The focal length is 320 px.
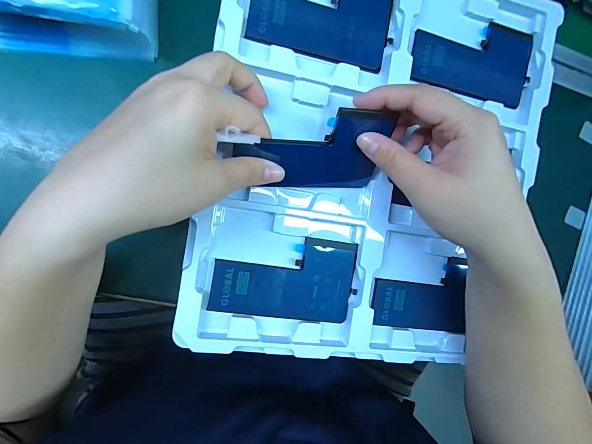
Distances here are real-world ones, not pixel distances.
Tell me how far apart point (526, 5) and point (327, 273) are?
0.285 m

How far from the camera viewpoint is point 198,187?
0.166 metres

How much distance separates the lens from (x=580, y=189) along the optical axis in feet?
1.260

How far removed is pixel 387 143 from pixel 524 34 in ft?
0.652

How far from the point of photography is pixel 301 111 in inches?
9.81

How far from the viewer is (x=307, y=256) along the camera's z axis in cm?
25.2

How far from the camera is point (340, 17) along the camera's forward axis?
250 millimetres

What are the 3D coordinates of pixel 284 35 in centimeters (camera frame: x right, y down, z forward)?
(-0.8, -14.1, 24.0)

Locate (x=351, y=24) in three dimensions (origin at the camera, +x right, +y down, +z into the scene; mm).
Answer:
(44, -156, 252)

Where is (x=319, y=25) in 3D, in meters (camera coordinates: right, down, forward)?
(0.018, -0.152, 0.246)

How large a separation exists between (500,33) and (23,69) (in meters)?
0.390

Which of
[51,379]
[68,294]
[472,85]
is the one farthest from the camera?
[472,85]

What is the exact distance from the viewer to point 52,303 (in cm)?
17.4

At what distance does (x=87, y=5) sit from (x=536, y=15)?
14.07 inches

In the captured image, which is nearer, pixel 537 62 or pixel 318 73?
pixel 318 73

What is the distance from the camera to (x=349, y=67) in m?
0.251

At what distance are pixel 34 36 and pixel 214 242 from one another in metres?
0.204

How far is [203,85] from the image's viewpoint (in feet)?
0.533

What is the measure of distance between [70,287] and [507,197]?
0.823ft

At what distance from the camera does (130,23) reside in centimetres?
22.3

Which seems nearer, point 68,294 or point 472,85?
point 68,294

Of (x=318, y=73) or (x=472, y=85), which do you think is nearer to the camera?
(x=318, y=73)

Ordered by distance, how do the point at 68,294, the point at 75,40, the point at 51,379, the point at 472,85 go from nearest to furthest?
the point at 68,294
the point at 51,379
the point at 75,40
the point at 472,85
